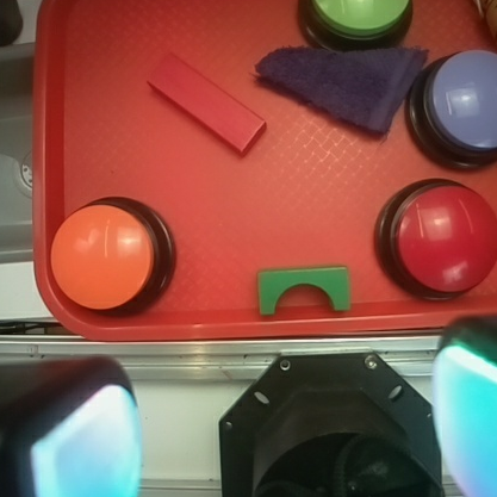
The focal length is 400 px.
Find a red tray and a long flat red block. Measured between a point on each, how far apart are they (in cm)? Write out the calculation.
Red tray: at (285, 224), depth ≈ 29.5 cm
Long flat red block: at (206, 101), depth ≈ 28.9 cm
Gap across the image ≈ 10.8 cm
Depth gap = 29.5 - 28.9 = 0.6 cm
Total distance = √(gap across the image² + depth gap²) = √(10.8² + 0.6²) = 10.8 cm
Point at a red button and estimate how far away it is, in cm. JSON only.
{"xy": [443, 236], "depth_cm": 26.7}
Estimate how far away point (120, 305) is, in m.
0.27
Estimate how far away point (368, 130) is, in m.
0.30
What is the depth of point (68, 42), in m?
0.30
